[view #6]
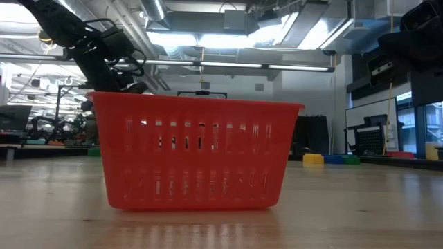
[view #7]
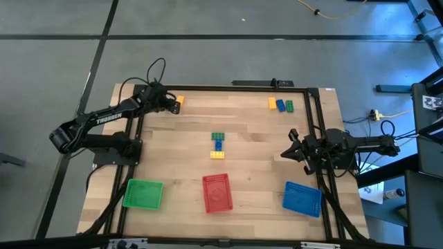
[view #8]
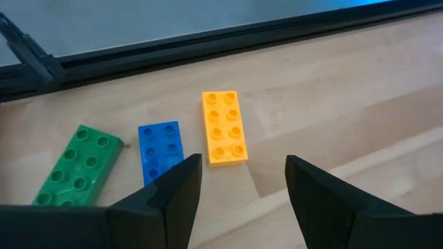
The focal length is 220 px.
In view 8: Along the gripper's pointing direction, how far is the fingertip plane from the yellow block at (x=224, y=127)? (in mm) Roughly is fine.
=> 83 millimeters.
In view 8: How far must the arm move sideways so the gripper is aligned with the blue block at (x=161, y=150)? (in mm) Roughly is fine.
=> Left 59 millimeters.
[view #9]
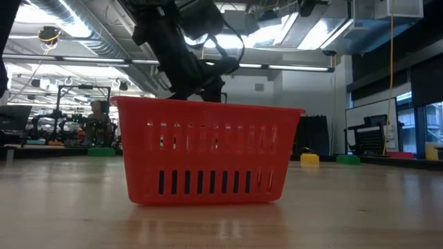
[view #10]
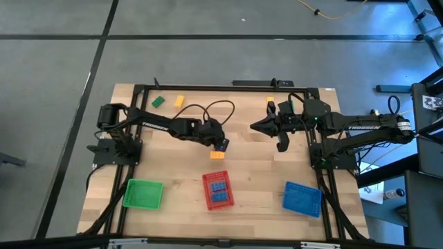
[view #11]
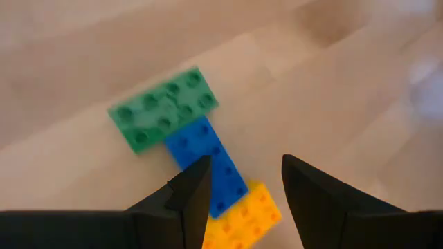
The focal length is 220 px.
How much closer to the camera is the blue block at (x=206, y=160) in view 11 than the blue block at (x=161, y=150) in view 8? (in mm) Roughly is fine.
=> 77 millimeters.
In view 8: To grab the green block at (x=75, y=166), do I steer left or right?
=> Left.
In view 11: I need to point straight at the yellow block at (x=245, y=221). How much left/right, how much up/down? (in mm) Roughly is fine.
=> Right 5 millimeters, down 62 millimeters.
